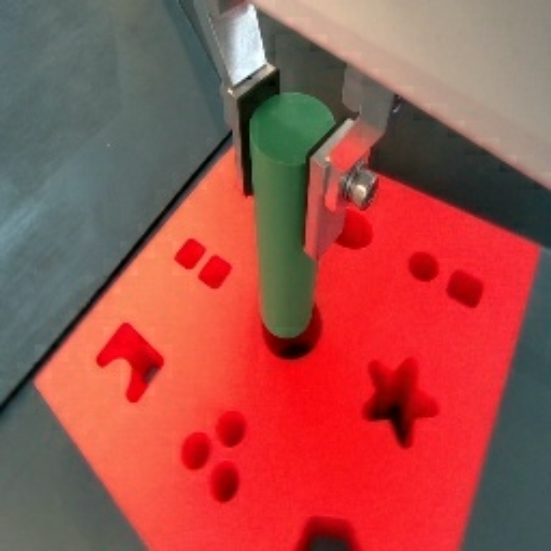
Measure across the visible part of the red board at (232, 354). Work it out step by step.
Actual span ≈ 23.9 cm
Edge pixels: (86, 317), (493, 421)
Span in the image = √((493 - 86)² + (421 - 317)²) = 420 px
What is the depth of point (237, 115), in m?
0.125
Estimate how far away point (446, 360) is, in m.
0.176
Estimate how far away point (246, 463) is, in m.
0.166
